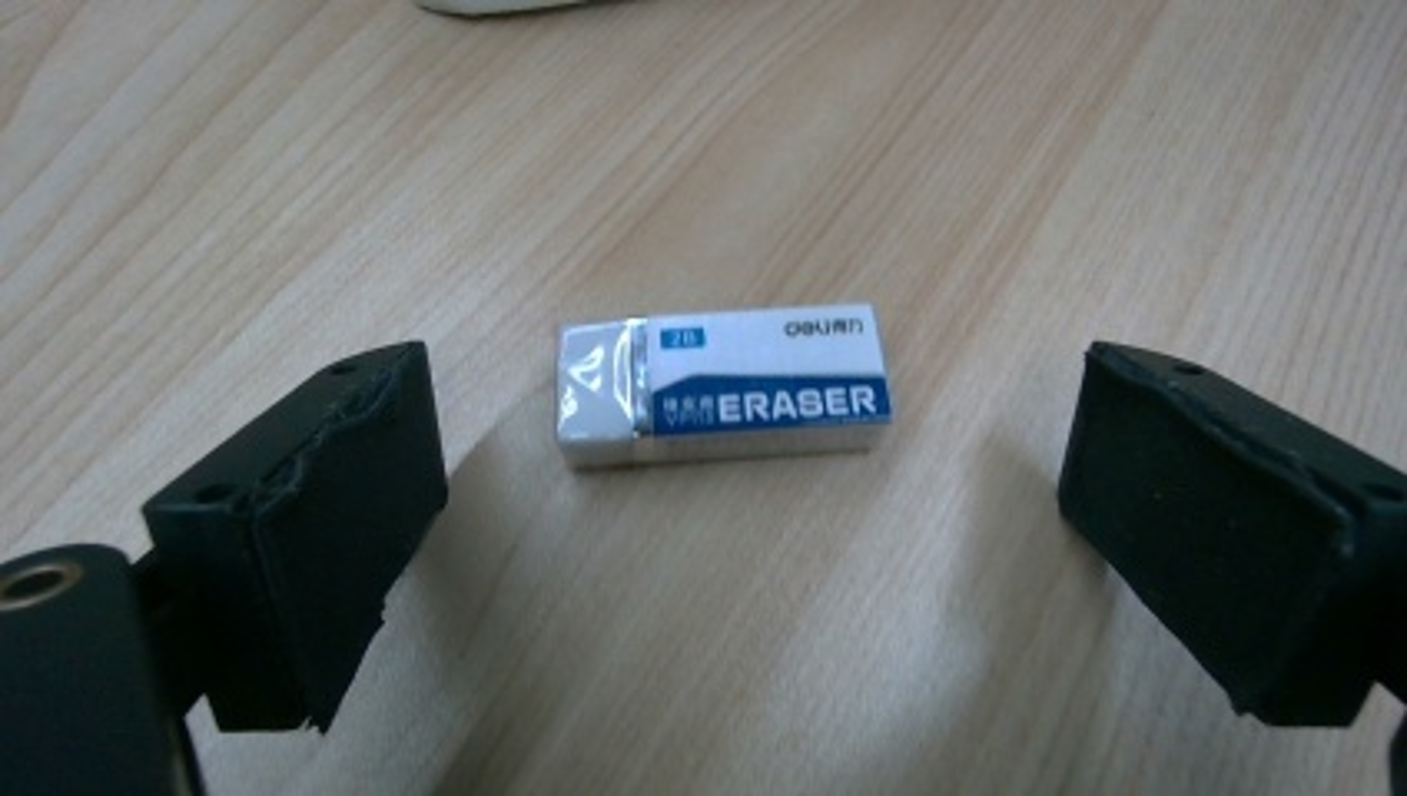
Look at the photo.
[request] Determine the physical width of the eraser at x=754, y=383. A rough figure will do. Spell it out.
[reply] Two centimetres.
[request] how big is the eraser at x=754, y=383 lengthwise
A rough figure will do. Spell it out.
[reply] Four centimetres.
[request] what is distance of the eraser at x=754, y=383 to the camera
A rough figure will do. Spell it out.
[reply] Nine centimetres.
